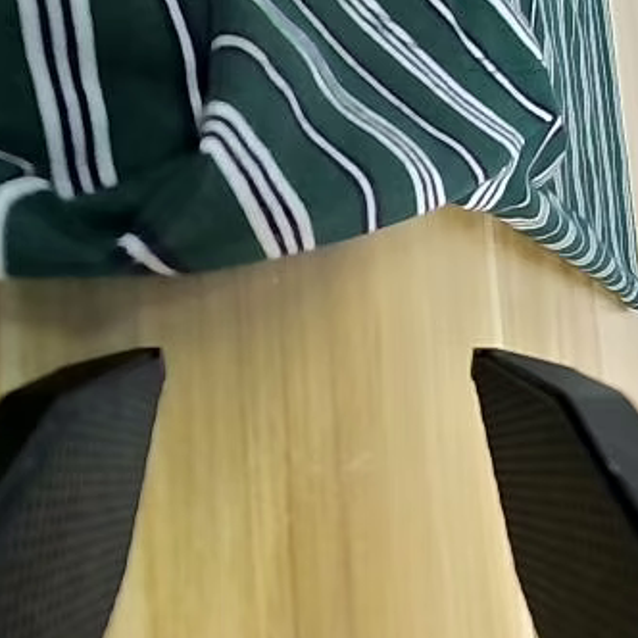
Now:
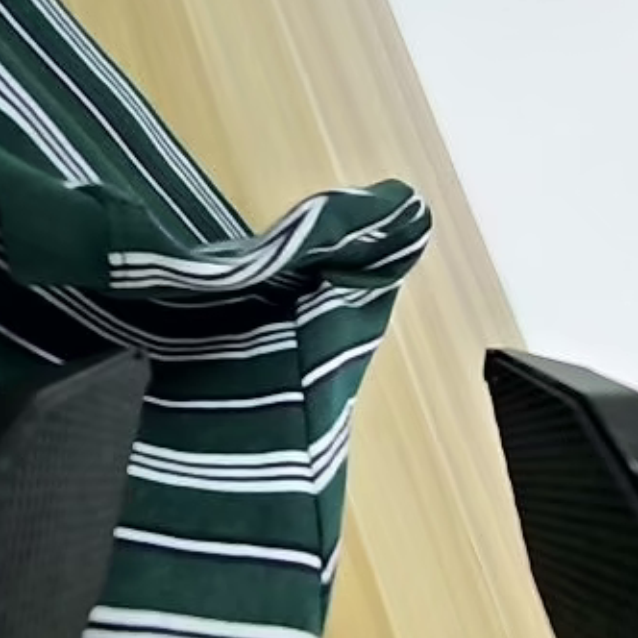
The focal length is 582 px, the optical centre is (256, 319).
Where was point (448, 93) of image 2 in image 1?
out of view
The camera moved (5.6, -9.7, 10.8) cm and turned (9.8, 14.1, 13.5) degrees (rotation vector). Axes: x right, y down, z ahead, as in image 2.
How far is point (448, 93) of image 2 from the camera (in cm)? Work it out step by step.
Same point in image 1: out of view, so can't triangulate
Depth ≈ 62.6 cm
